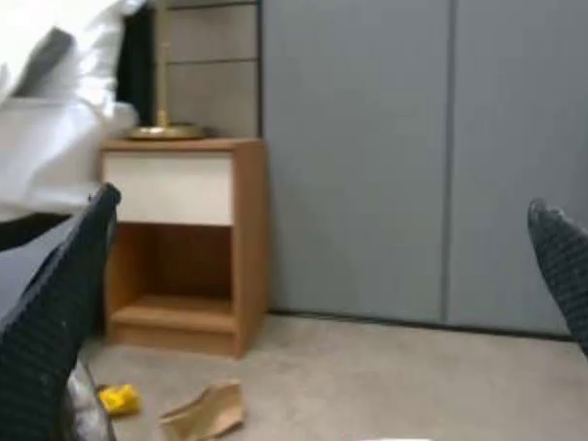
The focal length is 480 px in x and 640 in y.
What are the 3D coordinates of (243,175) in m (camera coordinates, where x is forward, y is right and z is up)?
(1.205, -0.130, 0.086)

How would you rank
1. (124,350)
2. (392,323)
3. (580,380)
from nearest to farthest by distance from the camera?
(580,380), (124,350), (392,323)

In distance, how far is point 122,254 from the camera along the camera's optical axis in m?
1.330

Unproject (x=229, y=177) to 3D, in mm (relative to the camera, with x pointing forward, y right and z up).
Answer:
(1150, -158, 79)

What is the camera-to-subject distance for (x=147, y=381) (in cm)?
111.1

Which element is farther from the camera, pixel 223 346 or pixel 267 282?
pixel 267 282

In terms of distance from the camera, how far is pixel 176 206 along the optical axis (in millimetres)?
1189

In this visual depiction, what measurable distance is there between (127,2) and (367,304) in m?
0.991

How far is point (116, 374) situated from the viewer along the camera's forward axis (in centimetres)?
115.0

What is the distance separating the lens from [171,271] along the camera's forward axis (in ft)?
4.907

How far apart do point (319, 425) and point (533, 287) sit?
0.739 meters

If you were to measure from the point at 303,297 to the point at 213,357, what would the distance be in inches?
14.14

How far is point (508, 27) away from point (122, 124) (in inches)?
42.17

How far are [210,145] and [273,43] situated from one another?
1.243ft

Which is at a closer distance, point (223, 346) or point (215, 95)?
point (223, 346)

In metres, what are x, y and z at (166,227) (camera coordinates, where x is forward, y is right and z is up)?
(1.488, -0.404, -0.018)

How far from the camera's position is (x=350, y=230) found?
1413 mm

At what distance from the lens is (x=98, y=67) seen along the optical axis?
1311mm

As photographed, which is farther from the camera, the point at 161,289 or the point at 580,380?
the point at 161,289

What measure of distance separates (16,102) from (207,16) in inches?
23.39

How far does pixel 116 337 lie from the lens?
4.256 feet

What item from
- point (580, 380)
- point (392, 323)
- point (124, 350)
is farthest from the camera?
point (392, 323)

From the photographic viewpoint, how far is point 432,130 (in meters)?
1.324
